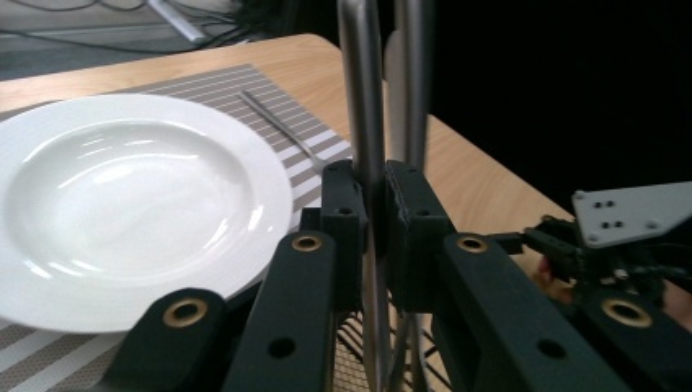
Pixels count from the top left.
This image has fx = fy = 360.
The picture puts the single utensil located at (278, 123) at a depth of 389 millimetres.
The picture puts point (341, 366) at a depth of 242 millimetres.
The picture puts the white plate located at (123, 188) at a depth of 273 millimetres.
The picture puts point (116, 108) at a depth of 291 millimetres.
The picture puts point (87, 82) at a depth of 348 millimetres.
The picture puts point (15, 276) at a depth of 188 millimetres.
